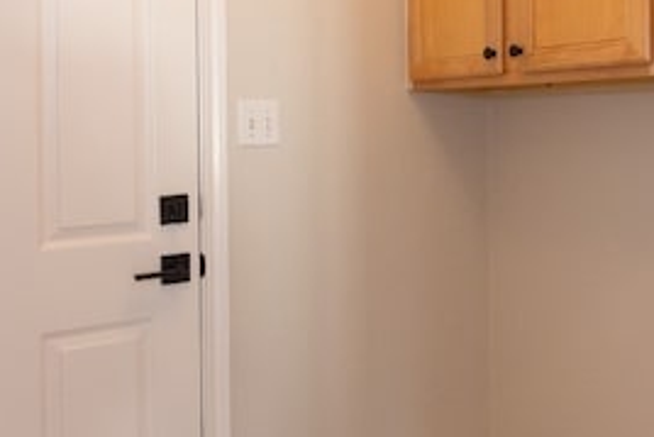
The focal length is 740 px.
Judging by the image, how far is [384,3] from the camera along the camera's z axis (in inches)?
79.0

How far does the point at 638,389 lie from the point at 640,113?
0.70m

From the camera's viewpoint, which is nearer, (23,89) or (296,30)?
(23,89)

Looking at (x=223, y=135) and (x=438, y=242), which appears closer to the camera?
(x=223, y=135)

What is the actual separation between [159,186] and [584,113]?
3.70 ft

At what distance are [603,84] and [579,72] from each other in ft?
0.71

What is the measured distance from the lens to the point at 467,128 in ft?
7.25

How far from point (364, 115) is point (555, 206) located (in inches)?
23.7

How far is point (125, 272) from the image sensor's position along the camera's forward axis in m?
1.75

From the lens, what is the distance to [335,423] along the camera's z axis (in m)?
2.10

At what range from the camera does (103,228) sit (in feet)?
5.63

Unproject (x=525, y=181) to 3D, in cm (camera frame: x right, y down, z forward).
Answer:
(59, -11, 215)

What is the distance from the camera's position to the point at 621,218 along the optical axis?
1890mm

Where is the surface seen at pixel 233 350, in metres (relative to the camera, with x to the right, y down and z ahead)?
(-0.23, 0.31, 1.92)

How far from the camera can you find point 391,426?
220 cm

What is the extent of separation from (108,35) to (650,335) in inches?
58.9

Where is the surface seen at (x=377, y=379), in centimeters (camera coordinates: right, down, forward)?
(15, 44, 216)

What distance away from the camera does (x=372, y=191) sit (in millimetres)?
2070

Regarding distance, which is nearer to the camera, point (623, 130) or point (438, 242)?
point (623, 130)

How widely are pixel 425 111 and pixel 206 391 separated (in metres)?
0.96

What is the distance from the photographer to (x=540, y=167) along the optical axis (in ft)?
6.88
